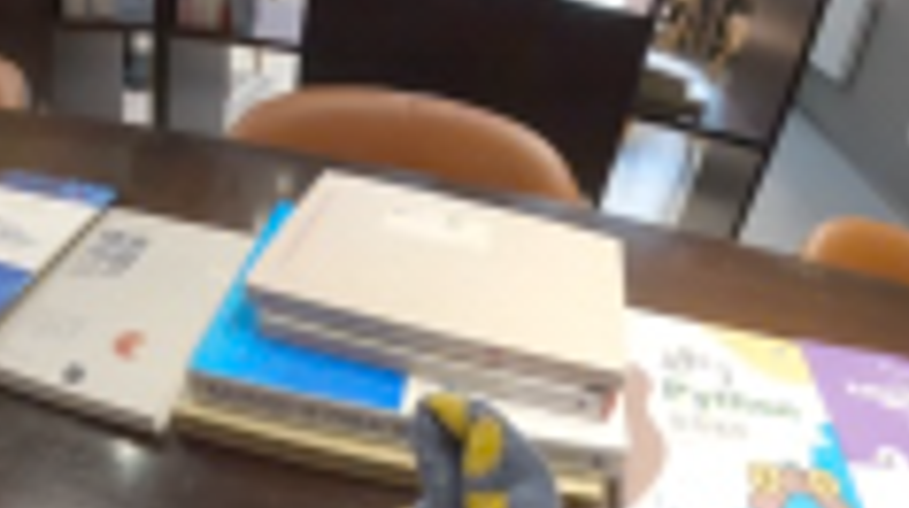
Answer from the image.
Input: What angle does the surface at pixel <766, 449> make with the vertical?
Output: 89 degrees
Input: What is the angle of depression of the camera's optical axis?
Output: 32 degrees
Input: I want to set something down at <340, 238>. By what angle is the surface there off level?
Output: 1 degree
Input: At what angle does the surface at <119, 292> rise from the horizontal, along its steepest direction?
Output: 1 degree
